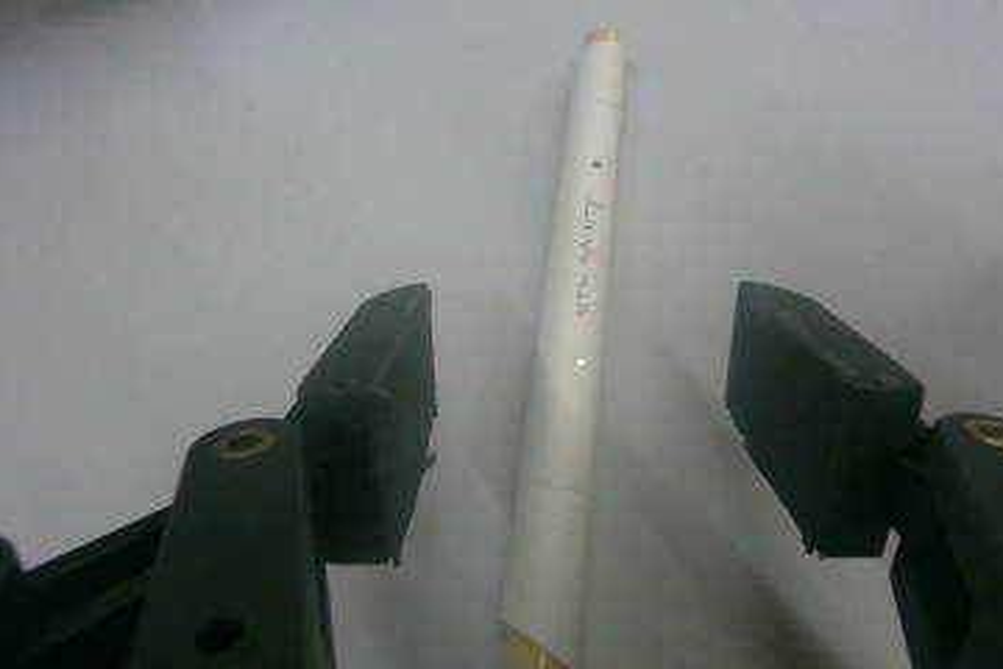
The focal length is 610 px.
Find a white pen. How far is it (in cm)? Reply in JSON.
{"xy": [550, 525], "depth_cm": 9.7}
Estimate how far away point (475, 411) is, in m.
0.117
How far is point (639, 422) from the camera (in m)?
0.114
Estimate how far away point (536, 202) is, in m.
0.141
